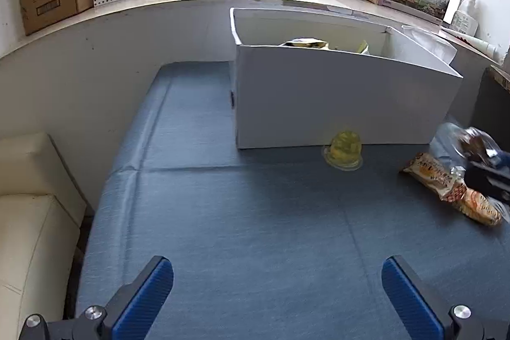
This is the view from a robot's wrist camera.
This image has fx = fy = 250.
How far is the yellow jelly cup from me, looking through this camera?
27.4 cm
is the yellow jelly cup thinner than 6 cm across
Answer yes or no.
Yes
